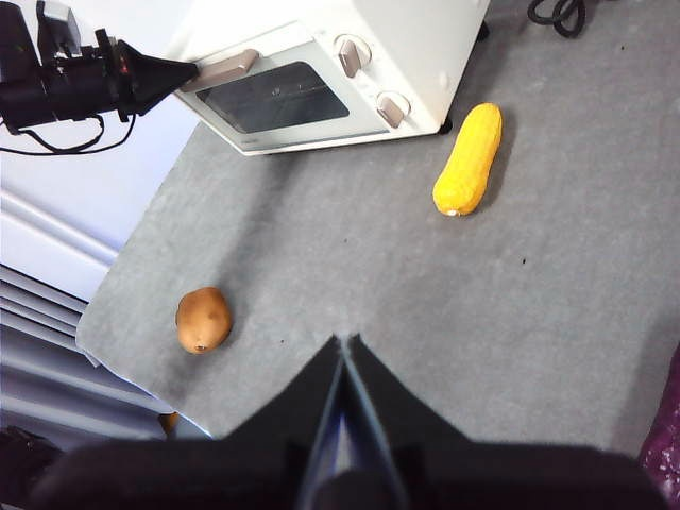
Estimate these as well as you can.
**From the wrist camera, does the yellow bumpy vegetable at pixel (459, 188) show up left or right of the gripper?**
Right.

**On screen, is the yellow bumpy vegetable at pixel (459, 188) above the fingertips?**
Yes.

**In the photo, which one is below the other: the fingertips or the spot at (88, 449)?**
The spot at (88, 449).

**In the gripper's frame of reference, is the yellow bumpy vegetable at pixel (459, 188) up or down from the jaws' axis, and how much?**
0.032 m down.

